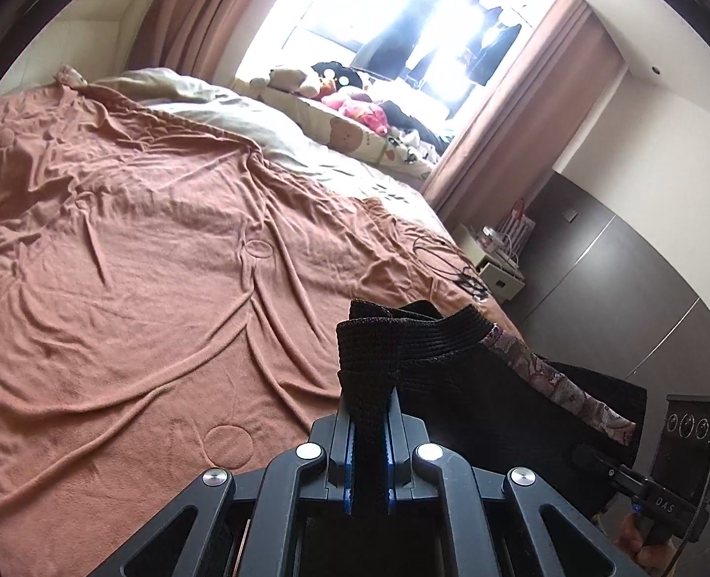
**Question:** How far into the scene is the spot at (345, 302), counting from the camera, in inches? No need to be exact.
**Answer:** 23 in.

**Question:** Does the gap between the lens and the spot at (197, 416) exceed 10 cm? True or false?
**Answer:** True.

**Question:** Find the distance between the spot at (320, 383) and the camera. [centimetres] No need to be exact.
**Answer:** 40 cm.

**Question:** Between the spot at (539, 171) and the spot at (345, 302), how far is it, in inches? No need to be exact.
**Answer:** 71 in.

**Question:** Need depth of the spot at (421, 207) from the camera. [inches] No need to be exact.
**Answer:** 53 in.

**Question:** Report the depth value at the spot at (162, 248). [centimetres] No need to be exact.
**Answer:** 43 cm.

